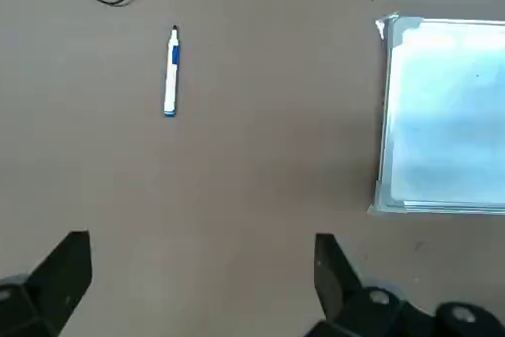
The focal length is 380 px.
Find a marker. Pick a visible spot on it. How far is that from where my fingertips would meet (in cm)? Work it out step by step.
Where the fingertips would meet: pixel (204, 238), depth: about 15.6 cm
Marker: pixel (174, 44), depth: about 57.2 cm
Ahead = object depth - fingertip depth = 57.2 - 15.6 = 41.6 cm
Right of the fingertips: about -6.7 cm
Down from the fingertips: about -15.5 cm
Straight-line distance = sqrt(ahead^2 + right^2 + down^2) = sqrt(41.6^2 + (-6.7)^2 + (-15.5)^2) = 44.9 cm
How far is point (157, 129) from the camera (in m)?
0.589
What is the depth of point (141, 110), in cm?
58.7
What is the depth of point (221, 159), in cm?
59.3
